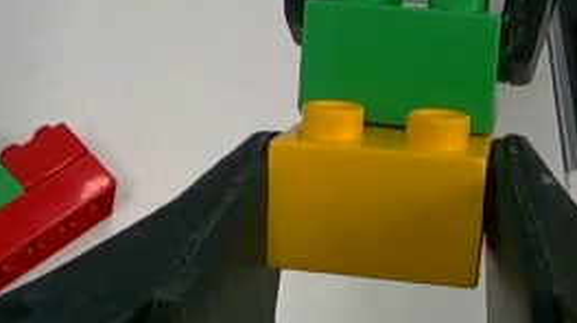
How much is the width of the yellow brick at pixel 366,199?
About 0.030 meters.
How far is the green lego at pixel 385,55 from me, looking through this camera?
About 0.133 meters.
